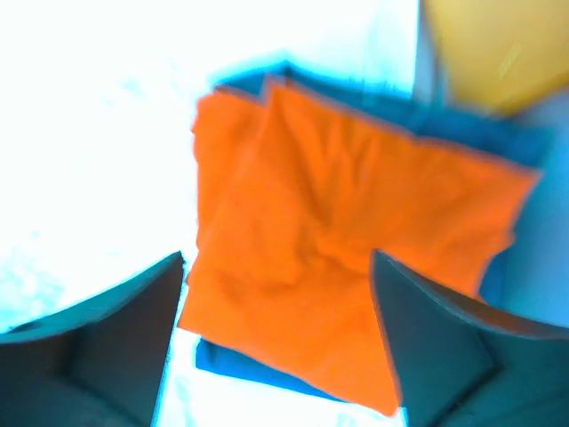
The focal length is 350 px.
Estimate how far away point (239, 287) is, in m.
0.255
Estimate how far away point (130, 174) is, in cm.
33.2
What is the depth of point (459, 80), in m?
0.274
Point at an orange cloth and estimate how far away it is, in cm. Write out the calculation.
Location: (311, 186)
Edges: (286, 372), (375, 122)
Apparent size = √((375 - 286)² + (372 - 122)²) = 265 px
Physical size ≈ 19.3 cm
Depth = focal length × physical size / apparent size = 350 × 19.3 / 265 = 25.5 cm
